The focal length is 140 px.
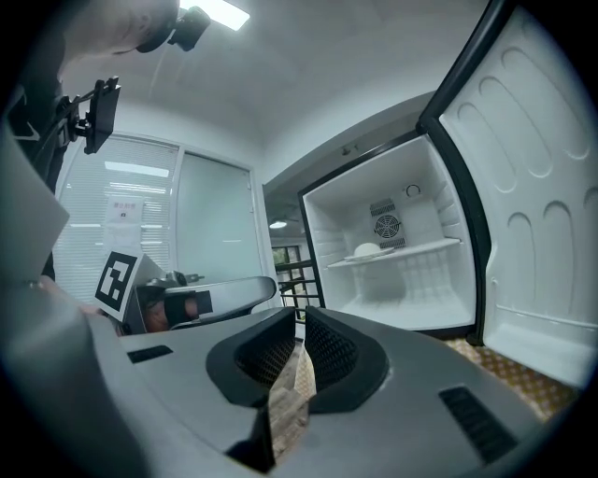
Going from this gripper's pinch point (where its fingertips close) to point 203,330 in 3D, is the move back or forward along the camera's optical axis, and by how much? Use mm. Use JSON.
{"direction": "back", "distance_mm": 48}

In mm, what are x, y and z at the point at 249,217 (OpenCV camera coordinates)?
(-599, -258, 1634)

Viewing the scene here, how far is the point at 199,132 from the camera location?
50.31 inches

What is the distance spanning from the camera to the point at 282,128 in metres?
1.767

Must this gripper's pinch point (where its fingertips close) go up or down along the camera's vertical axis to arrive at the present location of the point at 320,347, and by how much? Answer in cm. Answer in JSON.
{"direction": "down", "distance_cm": 2.0}

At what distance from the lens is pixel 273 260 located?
170.8 cm

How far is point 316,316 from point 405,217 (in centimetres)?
48.3

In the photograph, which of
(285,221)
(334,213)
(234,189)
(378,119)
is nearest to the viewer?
(334,213)

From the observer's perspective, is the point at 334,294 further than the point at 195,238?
No

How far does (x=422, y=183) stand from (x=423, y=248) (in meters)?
0.247

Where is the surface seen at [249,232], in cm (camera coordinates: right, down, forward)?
(-57.2, -6.5, 160.0)

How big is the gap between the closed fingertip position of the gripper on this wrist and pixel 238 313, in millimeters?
55

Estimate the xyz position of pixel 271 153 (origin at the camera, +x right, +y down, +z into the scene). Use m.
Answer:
(-0.404, -1.255, 1.882)

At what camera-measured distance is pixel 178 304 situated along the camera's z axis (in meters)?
0.089

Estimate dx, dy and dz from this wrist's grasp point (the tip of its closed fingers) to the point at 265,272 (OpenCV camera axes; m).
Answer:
(-0.380, 0.342, 1.500)

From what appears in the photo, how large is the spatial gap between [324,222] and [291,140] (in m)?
1.704

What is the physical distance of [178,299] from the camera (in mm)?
91

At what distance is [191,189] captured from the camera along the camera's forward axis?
1.163 m

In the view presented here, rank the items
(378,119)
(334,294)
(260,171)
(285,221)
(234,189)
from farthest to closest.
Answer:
(285,221) → (260,171) → (234,189) → (378,119) → (334,294)

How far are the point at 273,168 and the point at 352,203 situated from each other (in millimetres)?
1633

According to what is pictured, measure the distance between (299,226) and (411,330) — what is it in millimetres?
3996

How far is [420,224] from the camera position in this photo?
37.0cm

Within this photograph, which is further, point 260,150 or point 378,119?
point 260,150

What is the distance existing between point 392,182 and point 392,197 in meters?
0.059

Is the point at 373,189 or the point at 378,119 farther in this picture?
the point at 378,119

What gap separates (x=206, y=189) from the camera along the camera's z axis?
1.287 m

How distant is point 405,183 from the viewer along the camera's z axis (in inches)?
15.42
